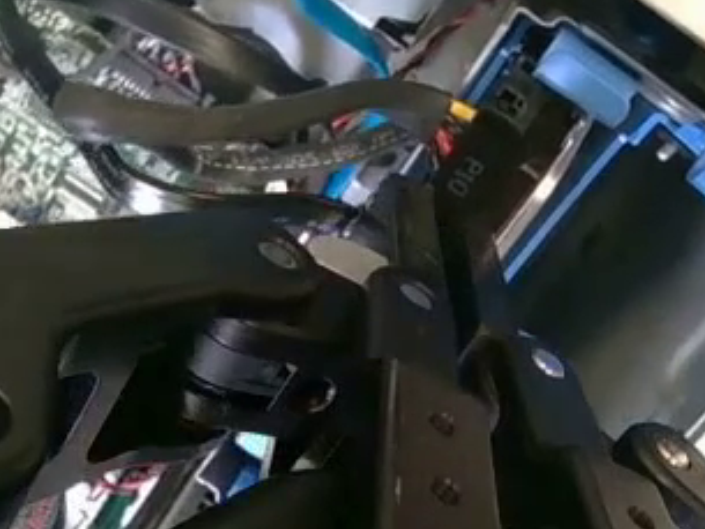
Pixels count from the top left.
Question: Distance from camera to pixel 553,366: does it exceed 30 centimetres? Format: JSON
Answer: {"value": false}

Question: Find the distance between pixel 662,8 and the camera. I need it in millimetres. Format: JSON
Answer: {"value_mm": 132}

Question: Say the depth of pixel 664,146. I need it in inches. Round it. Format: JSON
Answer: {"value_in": 7}

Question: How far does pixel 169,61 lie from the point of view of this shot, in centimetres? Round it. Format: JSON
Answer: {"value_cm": 29}

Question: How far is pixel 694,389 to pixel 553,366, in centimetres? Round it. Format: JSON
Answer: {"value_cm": 6}

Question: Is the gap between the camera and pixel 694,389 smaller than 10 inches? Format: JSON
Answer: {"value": true}

